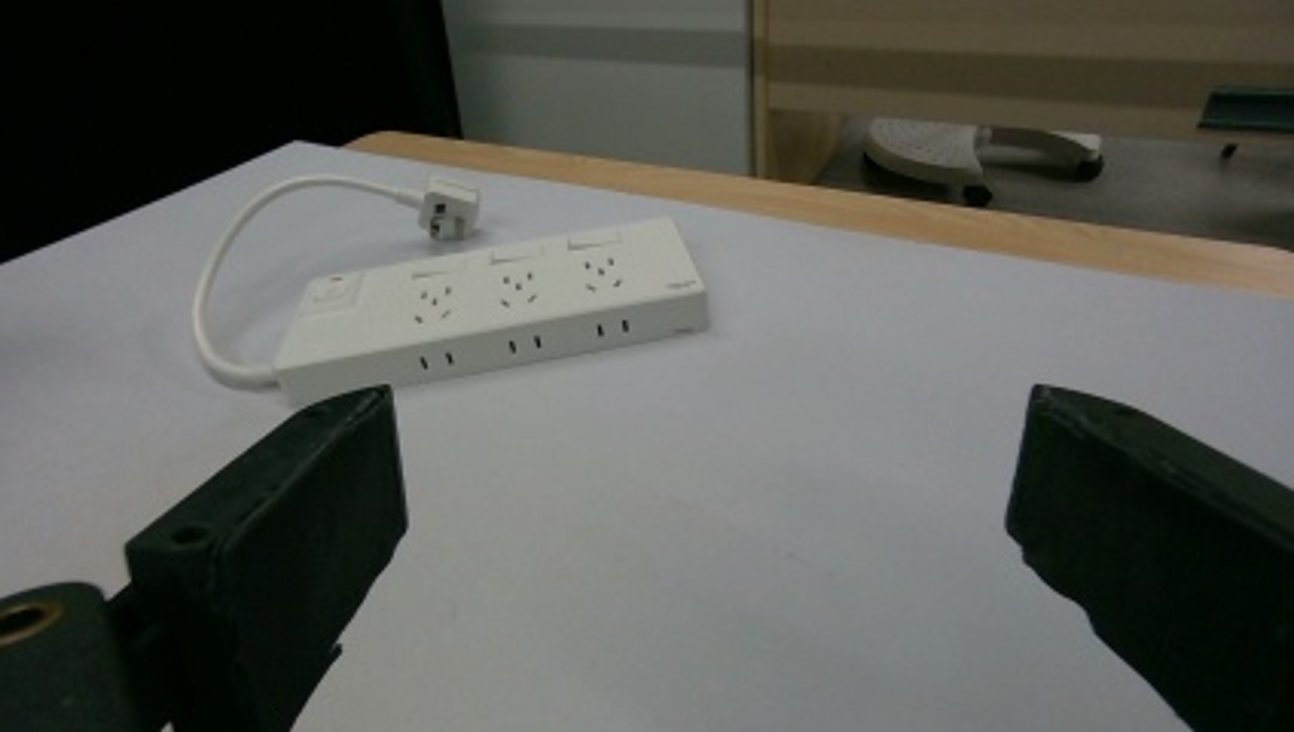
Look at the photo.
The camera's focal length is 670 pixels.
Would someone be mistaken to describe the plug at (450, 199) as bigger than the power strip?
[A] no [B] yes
B
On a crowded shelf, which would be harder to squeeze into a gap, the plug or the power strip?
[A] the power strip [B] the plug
A
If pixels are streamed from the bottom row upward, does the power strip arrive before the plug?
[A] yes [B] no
A
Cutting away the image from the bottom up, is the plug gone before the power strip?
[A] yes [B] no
B
